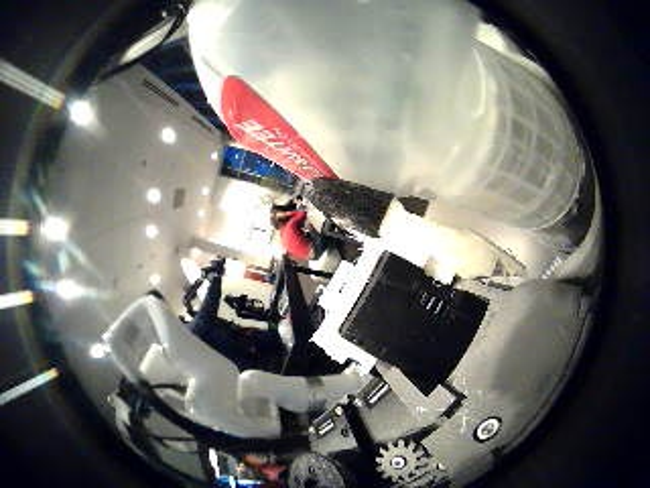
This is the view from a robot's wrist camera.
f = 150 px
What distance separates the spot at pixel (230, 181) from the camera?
~511.0 centimeters.
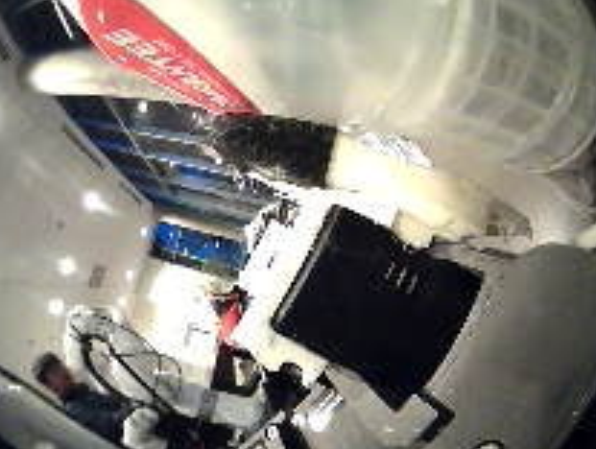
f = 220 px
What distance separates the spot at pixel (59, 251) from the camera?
~241.0 centimeters.
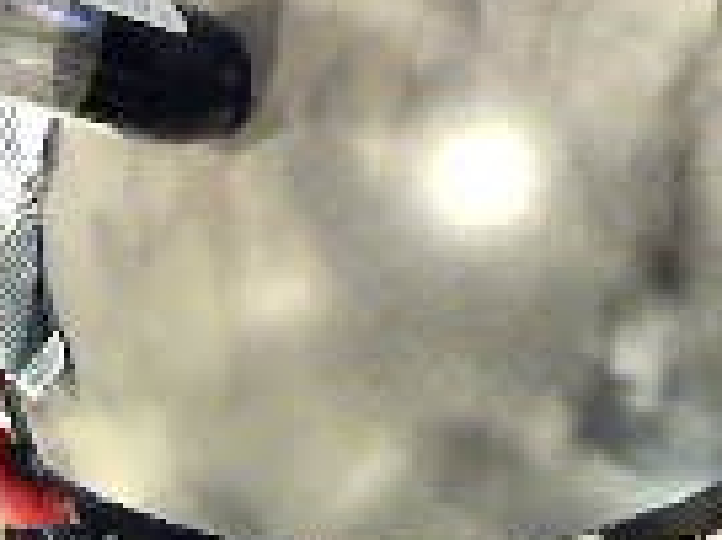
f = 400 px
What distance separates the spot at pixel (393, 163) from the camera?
~10.7 centimeters.
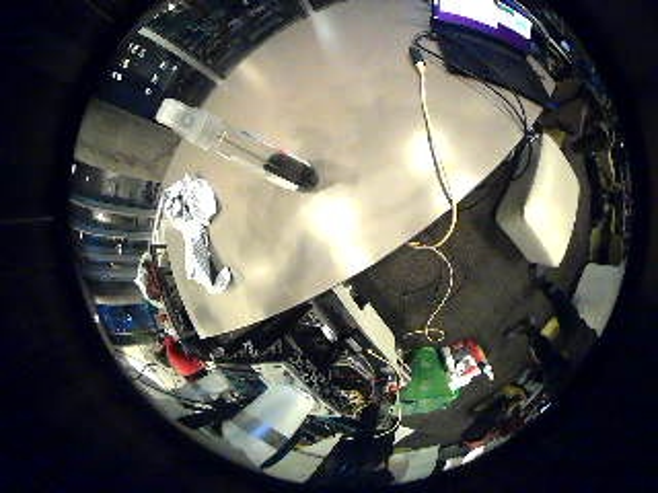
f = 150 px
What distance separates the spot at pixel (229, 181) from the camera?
~34.4 centimeters.
